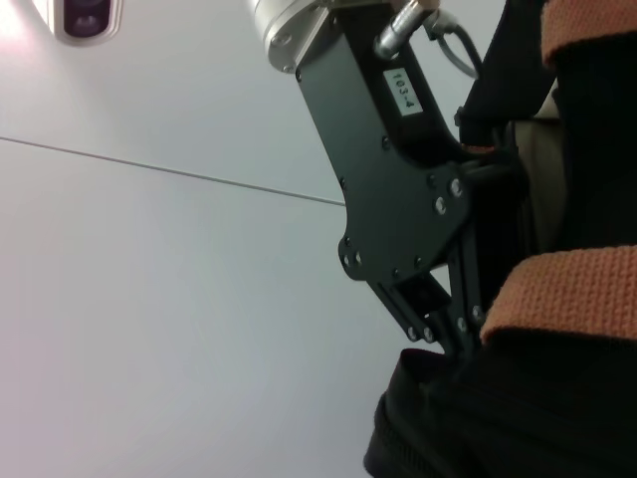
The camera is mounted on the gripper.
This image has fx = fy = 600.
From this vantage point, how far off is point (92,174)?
61.7 cm

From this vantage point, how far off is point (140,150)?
62.4 cm

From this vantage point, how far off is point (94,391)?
50.9 cm

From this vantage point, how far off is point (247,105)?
63.7 cm

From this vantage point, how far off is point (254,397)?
49.5 cm

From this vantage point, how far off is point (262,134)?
61.7 cm

